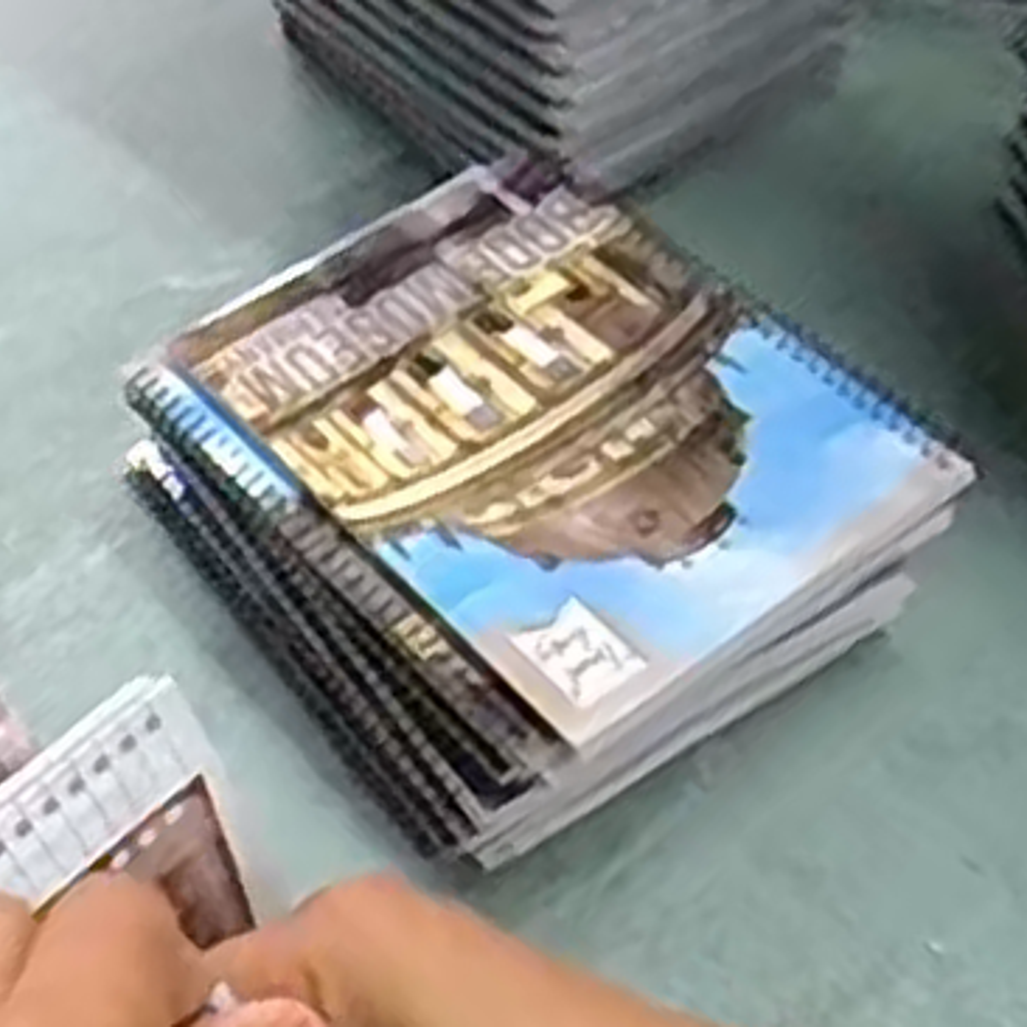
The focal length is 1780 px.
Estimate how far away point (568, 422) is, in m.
0.518
